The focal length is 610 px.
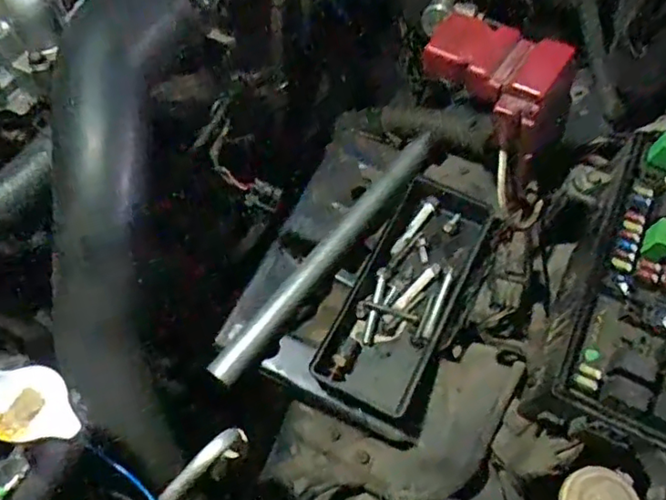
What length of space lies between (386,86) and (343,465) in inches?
15.45

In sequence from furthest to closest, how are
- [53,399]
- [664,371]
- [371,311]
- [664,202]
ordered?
[371,311] > [664,202] > [664,371] > [53,399]

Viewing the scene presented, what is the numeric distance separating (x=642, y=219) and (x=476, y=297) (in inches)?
5.52

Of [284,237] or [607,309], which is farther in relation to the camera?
[284,237]

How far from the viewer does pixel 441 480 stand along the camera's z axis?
0.524 m

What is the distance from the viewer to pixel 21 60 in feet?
1.690

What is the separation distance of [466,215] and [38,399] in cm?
42.6

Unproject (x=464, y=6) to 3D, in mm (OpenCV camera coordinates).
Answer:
(118, -219, 547)

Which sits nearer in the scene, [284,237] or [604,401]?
[604,401]

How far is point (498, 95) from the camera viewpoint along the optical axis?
43.6 centimetres

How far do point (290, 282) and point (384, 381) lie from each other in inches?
4.96

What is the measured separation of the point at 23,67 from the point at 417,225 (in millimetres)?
385

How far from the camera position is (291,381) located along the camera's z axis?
561 millimetres

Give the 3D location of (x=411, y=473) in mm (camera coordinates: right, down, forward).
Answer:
(70, 199, 541)

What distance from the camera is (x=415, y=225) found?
0.611 meters

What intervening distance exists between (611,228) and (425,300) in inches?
8.06

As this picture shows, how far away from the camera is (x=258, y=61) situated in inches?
23.06

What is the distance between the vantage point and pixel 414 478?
539 millimetres

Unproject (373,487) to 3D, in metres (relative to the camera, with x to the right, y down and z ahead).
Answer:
(0.038, 0.219, 0.559)

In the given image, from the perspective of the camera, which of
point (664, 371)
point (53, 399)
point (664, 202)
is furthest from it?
point (664, 202)

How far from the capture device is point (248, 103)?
602 millimetres

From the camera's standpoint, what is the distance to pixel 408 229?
0.608 m
